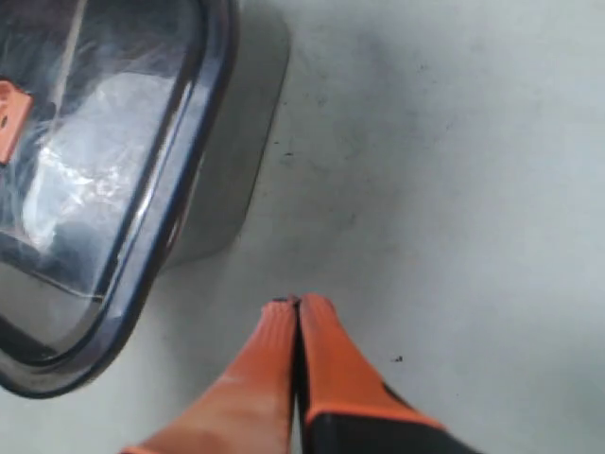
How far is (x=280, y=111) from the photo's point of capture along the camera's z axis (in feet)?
0.707

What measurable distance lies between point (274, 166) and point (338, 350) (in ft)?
0.444

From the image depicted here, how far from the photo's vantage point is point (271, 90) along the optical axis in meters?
0.204

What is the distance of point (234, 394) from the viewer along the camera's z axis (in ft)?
0.242

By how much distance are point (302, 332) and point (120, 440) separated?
0.641ft

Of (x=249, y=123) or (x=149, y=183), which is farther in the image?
(x=249, y=123)

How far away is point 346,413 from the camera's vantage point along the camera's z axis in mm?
68

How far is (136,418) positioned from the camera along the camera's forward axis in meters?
0.239

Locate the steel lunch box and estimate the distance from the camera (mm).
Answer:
(240,160), 193 mm

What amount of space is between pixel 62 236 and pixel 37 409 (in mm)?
162

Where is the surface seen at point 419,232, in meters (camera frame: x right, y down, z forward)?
(0.047, 0.010, 0.186)

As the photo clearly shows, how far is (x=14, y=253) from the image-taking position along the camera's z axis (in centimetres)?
17.5

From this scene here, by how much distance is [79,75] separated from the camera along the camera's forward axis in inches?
6.47

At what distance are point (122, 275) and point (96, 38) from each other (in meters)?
0.082

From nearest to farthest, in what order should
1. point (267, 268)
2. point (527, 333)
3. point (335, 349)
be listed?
point (335, 349) < point (527, 333) < point (267, 268)

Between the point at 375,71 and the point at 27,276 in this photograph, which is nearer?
the point at 27,276

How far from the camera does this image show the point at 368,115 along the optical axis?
0.198 m

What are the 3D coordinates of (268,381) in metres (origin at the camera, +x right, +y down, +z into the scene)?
(-0.005, 0.029, 0.078)
